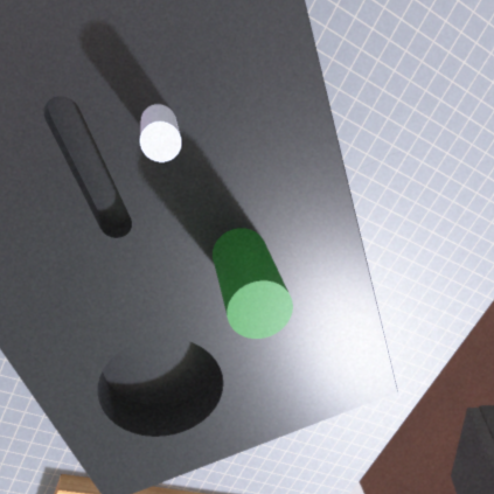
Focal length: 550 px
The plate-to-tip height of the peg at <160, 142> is 1.0 inches.
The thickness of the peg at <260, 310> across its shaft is 0.8 inches.
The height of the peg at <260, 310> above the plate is 1.6 inches.
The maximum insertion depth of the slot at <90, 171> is 0.4 inches.
